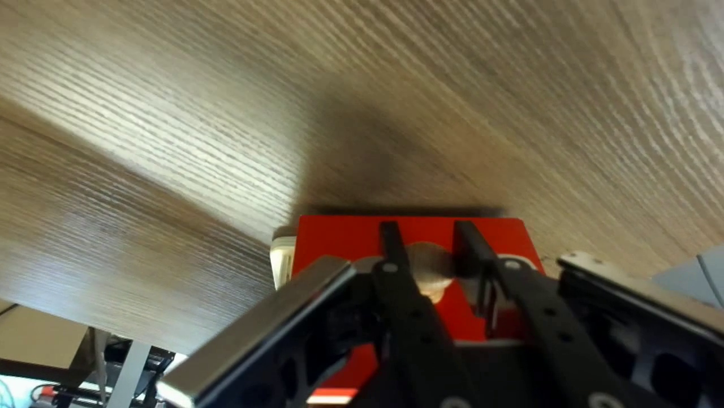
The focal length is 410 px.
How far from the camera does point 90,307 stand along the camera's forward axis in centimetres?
29.5

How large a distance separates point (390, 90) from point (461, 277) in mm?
94

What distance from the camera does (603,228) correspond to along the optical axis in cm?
24.0

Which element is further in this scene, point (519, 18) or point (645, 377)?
point (519, 18)

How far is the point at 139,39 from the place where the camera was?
16.4 cm

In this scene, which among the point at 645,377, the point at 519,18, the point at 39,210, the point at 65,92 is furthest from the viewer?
the point at 39,210

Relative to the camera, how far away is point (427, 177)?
8.41 inches

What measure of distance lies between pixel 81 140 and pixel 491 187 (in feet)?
0.666

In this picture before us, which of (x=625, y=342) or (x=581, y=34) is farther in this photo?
(x=581, y=34)

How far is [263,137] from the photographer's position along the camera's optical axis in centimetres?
19.7

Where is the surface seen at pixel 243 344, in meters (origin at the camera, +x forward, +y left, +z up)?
(0.091, 0.027, -0.031)

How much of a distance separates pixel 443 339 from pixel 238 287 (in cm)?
22.0

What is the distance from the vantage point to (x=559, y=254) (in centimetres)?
25.6

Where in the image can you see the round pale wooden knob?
(429, 269)

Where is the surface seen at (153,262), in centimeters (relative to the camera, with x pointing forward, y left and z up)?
(26.1, 13.2, -3.5)

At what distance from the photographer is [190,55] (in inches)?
6.65

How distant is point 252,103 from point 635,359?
165 millimetres

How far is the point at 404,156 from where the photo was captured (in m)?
0.205
